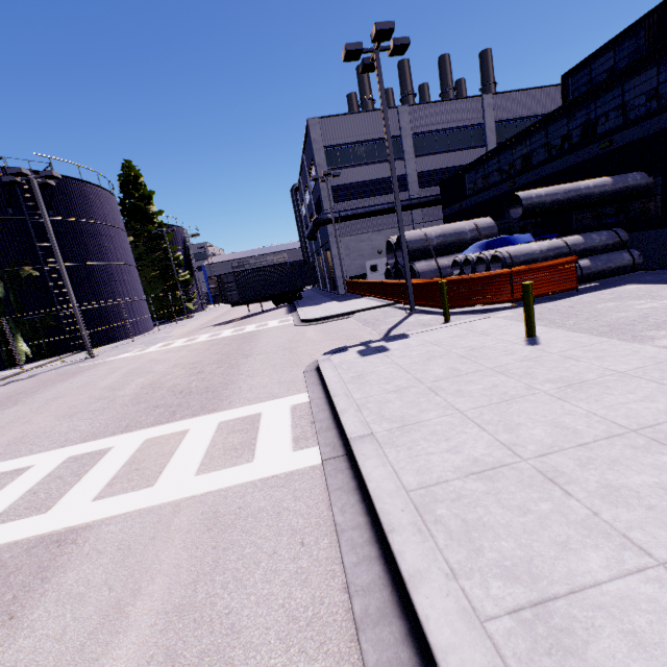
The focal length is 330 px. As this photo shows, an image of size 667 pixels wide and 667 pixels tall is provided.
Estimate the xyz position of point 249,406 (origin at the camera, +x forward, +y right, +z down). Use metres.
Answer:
(7.05, -1.77, 1.55)

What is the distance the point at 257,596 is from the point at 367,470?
1.50 metres

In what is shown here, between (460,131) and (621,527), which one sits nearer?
(621,527)

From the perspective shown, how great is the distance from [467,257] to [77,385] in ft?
56.5

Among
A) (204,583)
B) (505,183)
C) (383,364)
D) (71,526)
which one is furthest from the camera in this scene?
(505,183)

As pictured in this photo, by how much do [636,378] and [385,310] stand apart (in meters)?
12.0

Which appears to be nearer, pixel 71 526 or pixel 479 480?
pixel 479 480

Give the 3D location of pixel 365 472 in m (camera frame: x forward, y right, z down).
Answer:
(3.61, 0.34, 1.51)

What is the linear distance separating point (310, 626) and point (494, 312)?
10761 millimetres

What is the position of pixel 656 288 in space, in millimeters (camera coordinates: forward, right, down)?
(10250, 9914, -1393)

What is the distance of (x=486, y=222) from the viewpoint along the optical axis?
1953 cm

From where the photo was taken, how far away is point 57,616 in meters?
2.90

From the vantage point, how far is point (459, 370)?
241 inches

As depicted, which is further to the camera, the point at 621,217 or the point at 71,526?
the point at 621,217

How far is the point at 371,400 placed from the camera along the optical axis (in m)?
5.52

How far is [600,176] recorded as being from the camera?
14.5 metres

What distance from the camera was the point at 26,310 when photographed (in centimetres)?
2127

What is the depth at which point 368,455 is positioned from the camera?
3912 millimetres

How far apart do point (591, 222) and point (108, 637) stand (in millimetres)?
20348

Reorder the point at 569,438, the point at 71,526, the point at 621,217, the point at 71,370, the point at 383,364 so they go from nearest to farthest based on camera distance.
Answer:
the point at 569,438
the point at 71,526
the point at 383,364
the point at 621,217
the point at 71,370

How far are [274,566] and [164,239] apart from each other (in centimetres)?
4293

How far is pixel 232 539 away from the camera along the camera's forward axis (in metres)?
3.41

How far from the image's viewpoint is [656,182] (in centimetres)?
1264
